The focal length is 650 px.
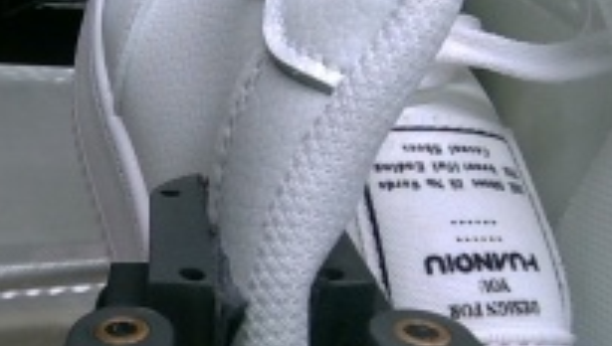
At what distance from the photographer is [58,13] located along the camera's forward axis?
94.6 centimetres

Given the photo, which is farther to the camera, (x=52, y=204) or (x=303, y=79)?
(x=52, y=204)

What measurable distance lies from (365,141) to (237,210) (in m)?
0.019

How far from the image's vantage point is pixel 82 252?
9.91 inches

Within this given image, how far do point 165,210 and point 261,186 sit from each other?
1.7 centimetres

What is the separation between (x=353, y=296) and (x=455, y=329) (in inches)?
0.47

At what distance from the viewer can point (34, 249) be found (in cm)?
24.2

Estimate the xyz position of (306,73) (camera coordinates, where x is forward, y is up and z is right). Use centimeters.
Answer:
(8.8, 1.3, 0.0)

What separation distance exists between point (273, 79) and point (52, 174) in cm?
24.7

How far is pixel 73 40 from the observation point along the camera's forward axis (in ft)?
3.211

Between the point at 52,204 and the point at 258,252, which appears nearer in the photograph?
the point at 258,252

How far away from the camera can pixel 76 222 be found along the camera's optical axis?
0.271m

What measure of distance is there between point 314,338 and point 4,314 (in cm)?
45.0

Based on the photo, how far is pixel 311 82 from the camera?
8.8cm

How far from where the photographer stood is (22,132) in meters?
0.343

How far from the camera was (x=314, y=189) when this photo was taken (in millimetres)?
83

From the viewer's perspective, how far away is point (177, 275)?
0.259 feet

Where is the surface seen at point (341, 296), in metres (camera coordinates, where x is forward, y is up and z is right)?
(0.082, -0.015, 0.004)

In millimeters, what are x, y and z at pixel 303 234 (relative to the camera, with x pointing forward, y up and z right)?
(82, -8, -1)

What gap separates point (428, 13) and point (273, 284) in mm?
40
